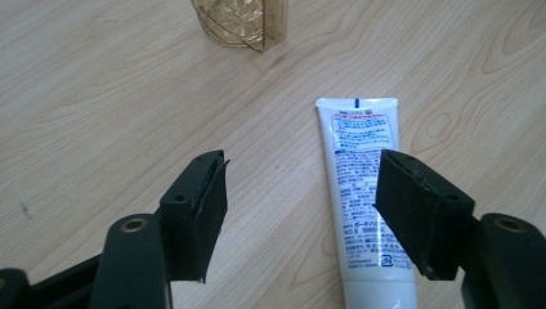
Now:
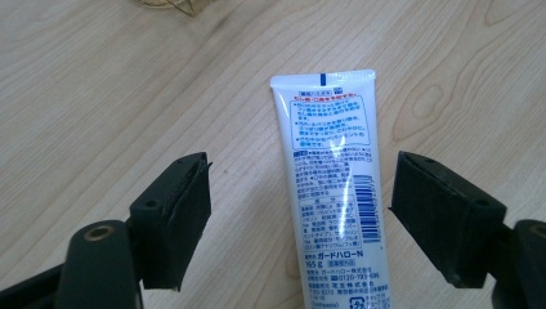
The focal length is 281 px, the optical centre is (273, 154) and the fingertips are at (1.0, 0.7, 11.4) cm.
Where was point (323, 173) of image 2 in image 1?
[358, 165]
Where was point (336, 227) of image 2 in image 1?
[369, 203]
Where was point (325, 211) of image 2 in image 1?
[360, 192]
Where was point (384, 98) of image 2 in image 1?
[404, 121]
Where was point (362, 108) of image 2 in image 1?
[388, 124]
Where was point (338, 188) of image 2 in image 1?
[370, 176]
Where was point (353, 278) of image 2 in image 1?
[383, 241]
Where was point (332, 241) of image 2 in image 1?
[366, 213]
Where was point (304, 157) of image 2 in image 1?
[343, 154]
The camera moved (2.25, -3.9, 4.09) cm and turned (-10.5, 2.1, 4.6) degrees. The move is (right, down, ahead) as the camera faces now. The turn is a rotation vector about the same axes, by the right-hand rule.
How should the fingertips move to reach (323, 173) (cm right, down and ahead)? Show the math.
In image 1: (358, 165)
Lens distortion: small
Corrected for the turn = (358, 165) rotated by (10.5, -2.1, -4.6) degrees = (346, 107)
Shift in y = 107 - 173 = -66 px
Pixels from centre = 107 - 154 = -47 px
Depth = (focal length * move down - pixels from centre * move ahead) / shift = (281 * (-3.9) - (-47) * 4.09) / (-66) = (-1095.9 - (-192.23)) / (-66) = -903.67 / (-66) = 13.7 cm
Right of the camera = (x - centre x) * depth / focal length = (323 - 273) * 13.7 / 281 = 2.4 cm
Down from the camera = (y - centre y) * depth / focal length = (173 - 154) * 13.7 / 281 = 0.9 cm
From the fingertips = (right, down, depth) - fingertips = (2.4, 0.9, 13.7) - (1.0, 0.7, 11.4) = (1.4, 0.2, 2.3) cm
Is that point where the fingertips would close? no
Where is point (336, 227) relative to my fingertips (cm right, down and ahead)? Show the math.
In image 1: (369, 203)
Lens distortion: small
Corrected for the turn = (369, 203) rotated by (10.5, -2.1, -4.6) degrees = (358, 144)
Shift in y = 144 - 227 = -83 px
Pixels from centre = 144 - 154 = -10 px
Depth = (focal length * move down - pixels from centre * move ahead) / shift = (281 * (-3.9) - (-10) * 4.09) / (-83) = (-1095.9 - (-40.9)) / (-83) = -1055 / (-83) = 12.7 cm
Right of the camera = (x - centre x) * depth / focal length = (336 - 273) * 12.7 / 281 = 2.8 cm
Down from the camera = (y - centre y) * depth / focal length = (227 - 154) * 12.7 / 281 = 3.3 cm
From the fingertips = (right, down, depth) - fingertips = (2.8, 3.3, 12.7) - (1.0, 0.7, 11.4) = (1.8, 2.6, 1.3) cm
Is that point where the fingertips would close? no
